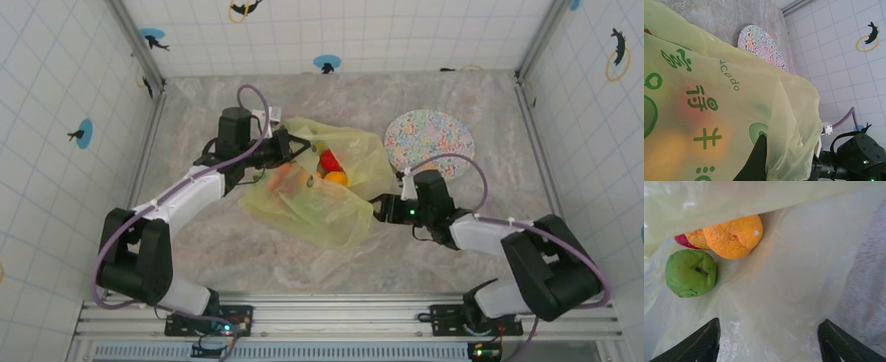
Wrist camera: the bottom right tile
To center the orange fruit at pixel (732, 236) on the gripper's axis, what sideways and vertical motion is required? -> 3.9 centimeters to the left, 3.8 centimeters up.
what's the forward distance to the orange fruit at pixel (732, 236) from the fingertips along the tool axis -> 8.9 centimeters.
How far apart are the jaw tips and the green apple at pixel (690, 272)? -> 14.5 centimeters.
